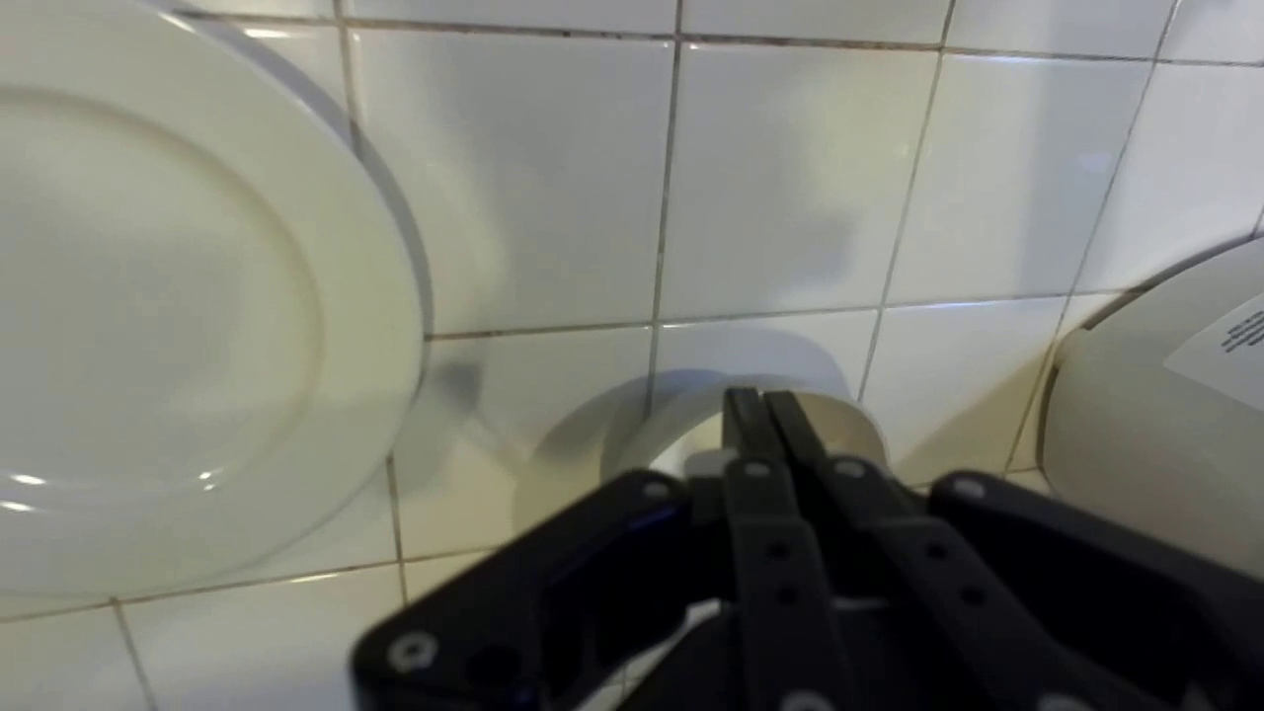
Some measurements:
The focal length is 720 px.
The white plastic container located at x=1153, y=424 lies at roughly 34.3cm from the camera.
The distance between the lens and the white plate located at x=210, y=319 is 25.0cm.
